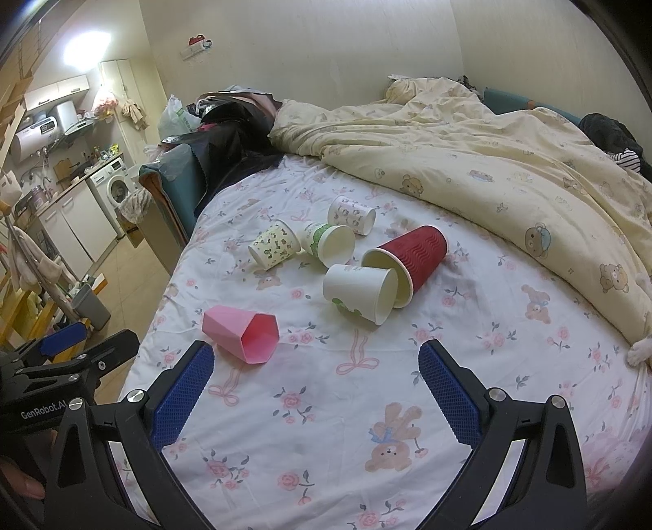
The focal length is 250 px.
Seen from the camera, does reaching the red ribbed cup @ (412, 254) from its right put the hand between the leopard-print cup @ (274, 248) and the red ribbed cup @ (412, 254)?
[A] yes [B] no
[B] no
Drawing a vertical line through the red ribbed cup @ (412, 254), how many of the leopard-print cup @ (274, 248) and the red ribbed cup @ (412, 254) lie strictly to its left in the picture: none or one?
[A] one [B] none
[A] one
